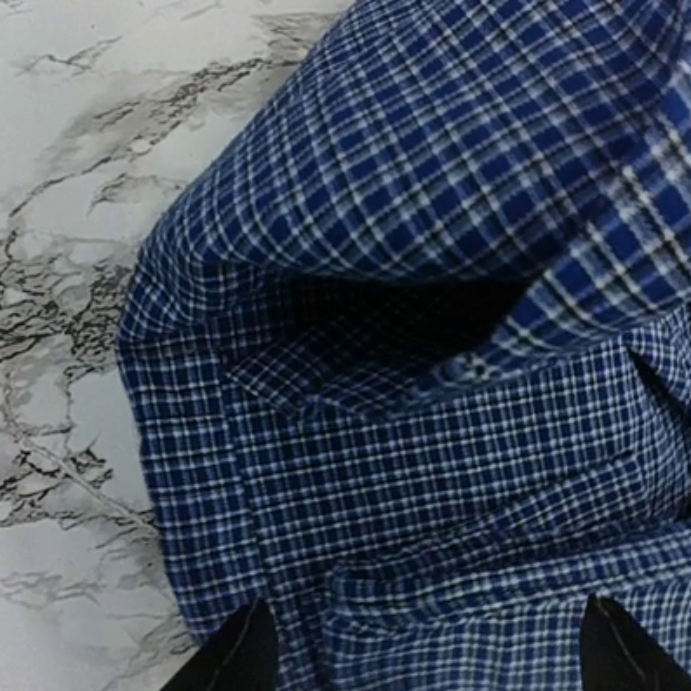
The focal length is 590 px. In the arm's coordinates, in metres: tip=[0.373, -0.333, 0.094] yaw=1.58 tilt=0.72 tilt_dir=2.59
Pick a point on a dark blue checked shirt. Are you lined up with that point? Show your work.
Dark blue checked shirt: at (368, 429)
Where the gripper would land, going straight down: (323, 553)
Gap right in the picture ≈ 0.014 m
Gap up in the picture ≈ 0.036 m
Picture right, in the arm's axes = (cos(yaw), sin(yaw)) = (cos(1.58), sin(1.58)) = (-0.009, 1.000)
Picture up, in the arm's axes = (-sin(yaw), cos(yaw)) = (-1.000, -0.009)
Move = gap right × picture right + gap up × picture up = 0.014 × (-0.009, 1.000) + 0.036 × (-1.000, -0.009) = (-0.036, 0.014) m
New position = tip + move = (0.373, -0.333) + (-0.036, 0.014) = (0.337, -0.319) m
Length of the move = √((-0.036)² + 0.014²) = 0.039 m
Lined up (within 0.02 m)? 0.039 ≥ 0.02, so no
